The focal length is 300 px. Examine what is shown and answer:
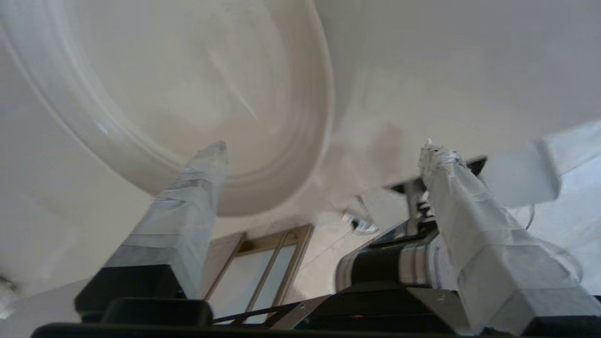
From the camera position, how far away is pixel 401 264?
1.630 ft

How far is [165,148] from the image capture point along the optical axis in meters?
0.236

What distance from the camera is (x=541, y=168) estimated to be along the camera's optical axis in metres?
0.823

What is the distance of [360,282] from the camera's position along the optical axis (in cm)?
51.5

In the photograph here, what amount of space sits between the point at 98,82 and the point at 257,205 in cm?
14.3

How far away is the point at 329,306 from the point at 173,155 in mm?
368

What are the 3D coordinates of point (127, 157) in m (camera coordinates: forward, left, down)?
(0.238, 0.140, -0.010)

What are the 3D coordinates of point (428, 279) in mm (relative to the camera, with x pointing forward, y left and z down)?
(463, -192, 169)

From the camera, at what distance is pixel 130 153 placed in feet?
0.779

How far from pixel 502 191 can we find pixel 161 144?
3.190 ft

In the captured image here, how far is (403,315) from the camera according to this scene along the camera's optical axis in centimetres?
39.6

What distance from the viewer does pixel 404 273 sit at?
0.484 metres

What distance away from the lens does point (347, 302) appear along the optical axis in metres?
0.474

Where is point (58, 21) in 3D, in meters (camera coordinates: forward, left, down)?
(0.192, 0.157, -0.095)

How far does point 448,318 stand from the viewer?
35.4 centimetres
